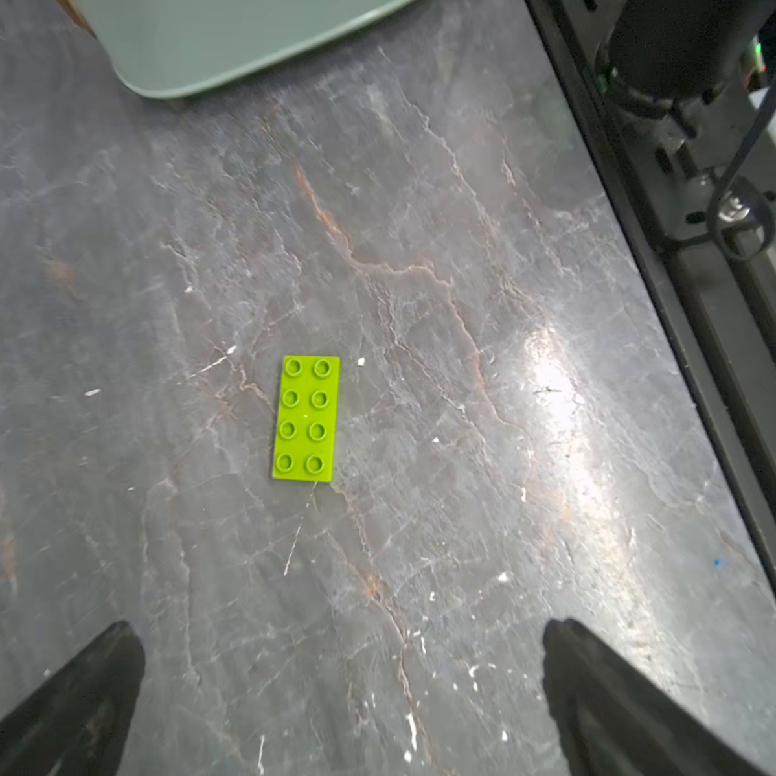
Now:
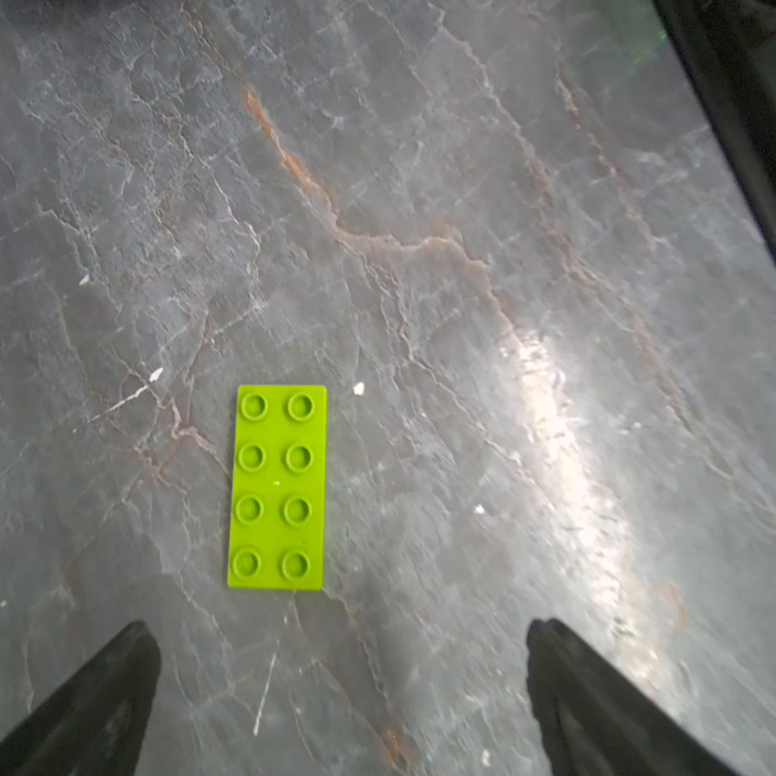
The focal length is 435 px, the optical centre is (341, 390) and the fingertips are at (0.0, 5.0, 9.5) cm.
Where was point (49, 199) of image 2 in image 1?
[168, 238]
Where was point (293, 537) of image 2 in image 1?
[314, 448]
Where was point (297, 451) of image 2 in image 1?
[319, 395]
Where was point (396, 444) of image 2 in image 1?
[383, 397]
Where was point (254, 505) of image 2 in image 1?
[291, 427]
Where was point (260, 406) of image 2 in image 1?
[297, 367]
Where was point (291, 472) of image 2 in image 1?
[314, 408]
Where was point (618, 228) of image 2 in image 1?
[538, 261]
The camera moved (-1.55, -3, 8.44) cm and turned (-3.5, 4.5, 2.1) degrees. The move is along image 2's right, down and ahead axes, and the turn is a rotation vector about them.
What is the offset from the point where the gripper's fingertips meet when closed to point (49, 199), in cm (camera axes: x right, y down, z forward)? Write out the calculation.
Match in image 1: (168, 238)
Lens distortion: small
Corrected for the turn = (168, 238) rotated by (3.5, -4.5, -2.1) degrees = (116, 209)
Disparity in x = 116 - 49 = 67 px
Pixels from centre = 116 - 341 = -225 px
Depth = (focal length × move right - pixels from centre × move ahead) / disparity = (435 × (-1.55) - (-225) × 8.44) / 67 = (-674.25 - (-1899)) / 67 = 1224.75 / 67 = 18.3 cm
Right of the camera ≈ -12.3 cm
Down from the camera ≈ -7.6 cm
Offset = (right, down, depth) - fingertips = (-12.3, -7.6, 18.3) - (0.0, 5.0, 9.5) = (-12.3, -12.6, 8.8) cm
Between the fingers? no
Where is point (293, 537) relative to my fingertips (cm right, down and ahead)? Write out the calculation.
Match in image 1: (314, 448)
Lens distortion: small
Corrected for the turn = (314, 448) rotated by (3.5, -4.5, -2.1) degrees = (281, 423)
Disparity in y = 423 - 537 = -114 px
Pixels from centre = 423 - 390 = 33 px
Depth = (focal length × move down - pixels from centre × move ahead) / disparity = (435 × (-3) - 33 × 8.44) / (-114) = (-1305 - 278.52) / (-114) = -1583.52 / (-114) = 13.9 cm
Right of the camera ≈ -1.5 cm
Down from the camera ≈ 4.4 cm
Offset = (right, down, depth) - fingertips = (-1.5, 4.4, 13.9) - (0.0, 5.0, 9.5) = (-1.5, -0.6, 4.4) cm
Between the fingers? no
